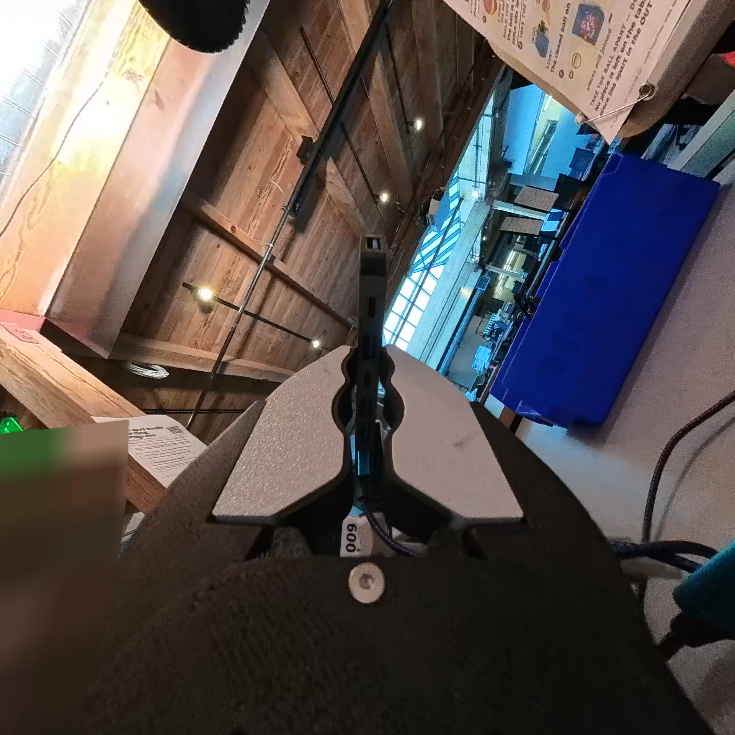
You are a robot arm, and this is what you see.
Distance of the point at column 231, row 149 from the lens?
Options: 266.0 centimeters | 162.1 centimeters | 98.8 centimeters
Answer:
266.0 centimeters
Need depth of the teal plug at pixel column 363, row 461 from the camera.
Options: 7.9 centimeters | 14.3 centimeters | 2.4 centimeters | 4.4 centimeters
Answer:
14.3 centimeters
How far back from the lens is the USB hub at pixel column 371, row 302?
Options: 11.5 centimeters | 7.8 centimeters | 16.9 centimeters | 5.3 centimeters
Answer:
11.5 centimeters
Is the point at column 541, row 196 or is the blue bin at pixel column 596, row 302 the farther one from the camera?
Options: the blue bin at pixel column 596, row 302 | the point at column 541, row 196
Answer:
the point at column 541, row 196
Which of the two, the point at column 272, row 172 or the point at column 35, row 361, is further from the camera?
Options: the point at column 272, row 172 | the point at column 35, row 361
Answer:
the point at column 272, row 172
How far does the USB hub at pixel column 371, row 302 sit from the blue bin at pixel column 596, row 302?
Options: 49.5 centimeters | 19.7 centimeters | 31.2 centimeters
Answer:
31.2 centimeters
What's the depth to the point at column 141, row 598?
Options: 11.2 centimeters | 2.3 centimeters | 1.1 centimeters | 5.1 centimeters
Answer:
5.1 centimeters
